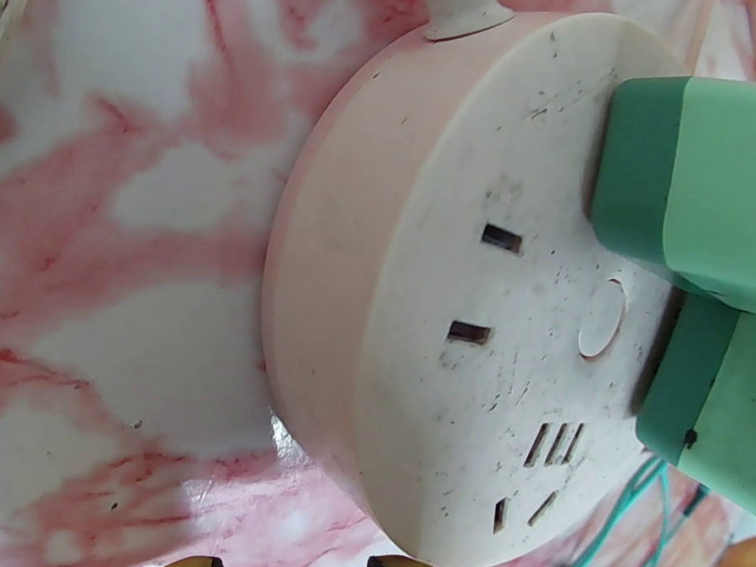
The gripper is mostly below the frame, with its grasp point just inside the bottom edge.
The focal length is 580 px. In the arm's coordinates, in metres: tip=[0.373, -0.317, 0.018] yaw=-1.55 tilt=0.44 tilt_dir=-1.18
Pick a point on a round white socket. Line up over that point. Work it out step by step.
Round white socket: at (488, 299)
Spot straight below the gripper: (237, 522)
Offset right in the picture ~ 0.022 m
Offset up in the picture ~ 0.051 m
Picture right, in the arm's axes = (cos(yaw), sin(yaw)) = (cos(-1.55), sin(-1.55)) = (0.021, -1.000)
Picture up, in the arm's axes = (-sin(yaw), cos(yaw)) = (1.000, 0.021)
Move = offset right * picture right + offset up * picture up = 0.022 * (0.021, -1.000) + 0.051 * (1.000, 0.021) = (0.051, -0.021) m
Goal = tip + move = (0.373, -0.317) + (0.051, -0.021) = (0.424, -0.338) m
Length of the move = sqrt(0.051**2 + (-0.021)**2) = 0.055 m
Lined up before the move (within 0.02 m)? 0.055 >= 0.02, so no
